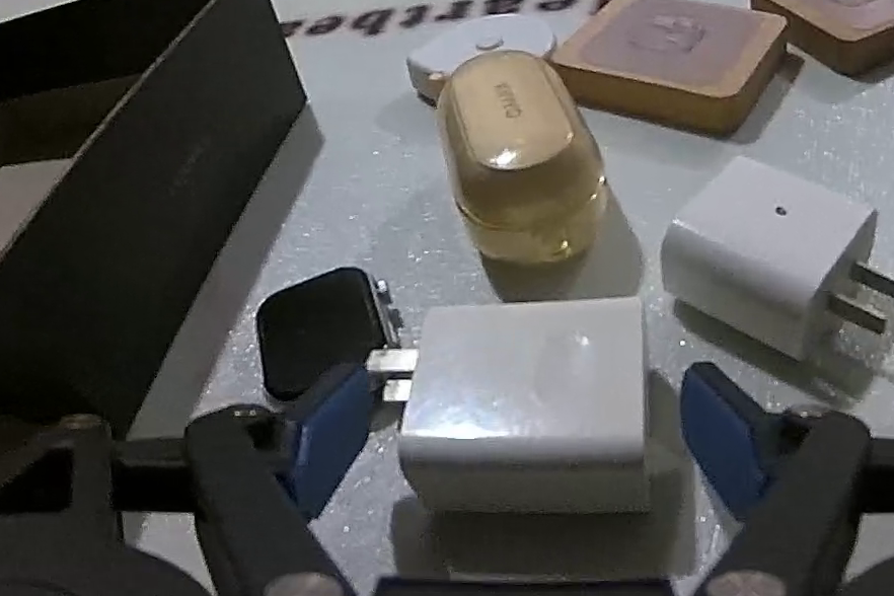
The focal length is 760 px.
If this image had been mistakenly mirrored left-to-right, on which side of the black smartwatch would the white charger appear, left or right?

left

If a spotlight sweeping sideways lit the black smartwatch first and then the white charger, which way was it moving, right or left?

right

